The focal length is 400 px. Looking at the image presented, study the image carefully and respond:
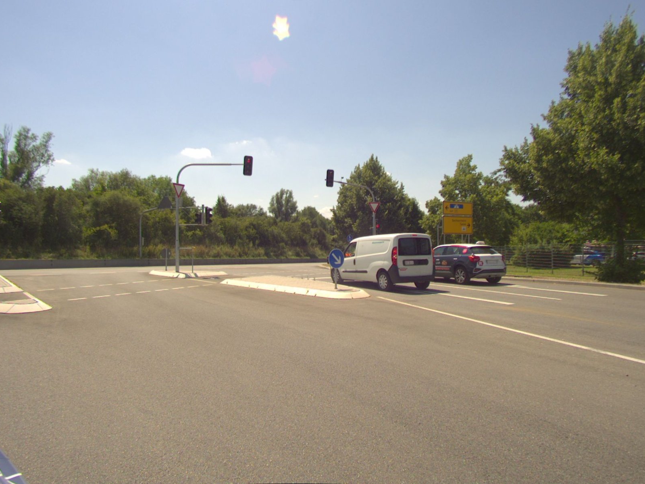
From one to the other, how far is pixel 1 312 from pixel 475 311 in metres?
10.3

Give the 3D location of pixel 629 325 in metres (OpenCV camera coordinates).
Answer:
(5.14, 1.37, 7.07)

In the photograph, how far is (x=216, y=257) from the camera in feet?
173

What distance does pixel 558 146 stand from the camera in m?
15.9

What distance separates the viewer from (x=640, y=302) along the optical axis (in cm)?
961

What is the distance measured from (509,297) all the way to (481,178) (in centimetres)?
1849

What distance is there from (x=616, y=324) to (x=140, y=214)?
4519cm

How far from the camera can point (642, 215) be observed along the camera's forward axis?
1702cm

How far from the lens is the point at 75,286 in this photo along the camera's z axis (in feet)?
46.3

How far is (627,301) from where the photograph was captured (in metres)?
9.83

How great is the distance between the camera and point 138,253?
4414 centimetres

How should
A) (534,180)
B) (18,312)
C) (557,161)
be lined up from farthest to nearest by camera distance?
(534,180)
(557,161)
(18,312)

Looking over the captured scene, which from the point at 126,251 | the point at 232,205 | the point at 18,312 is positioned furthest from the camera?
the point at 232,205

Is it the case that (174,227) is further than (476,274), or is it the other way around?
(174,227)

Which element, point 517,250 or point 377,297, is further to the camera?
point 517,250

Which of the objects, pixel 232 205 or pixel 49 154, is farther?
pixel 232 205

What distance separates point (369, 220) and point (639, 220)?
78.3 ft

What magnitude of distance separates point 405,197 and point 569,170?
2671cm

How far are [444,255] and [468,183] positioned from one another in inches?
488

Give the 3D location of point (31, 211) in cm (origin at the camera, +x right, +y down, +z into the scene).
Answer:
(-2704, -272, 3588)

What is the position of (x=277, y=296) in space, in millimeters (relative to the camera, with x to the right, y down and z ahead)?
(-1326, 1539, 11623)

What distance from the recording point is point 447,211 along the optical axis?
893 inches

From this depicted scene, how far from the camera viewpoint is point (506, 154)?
18.7m
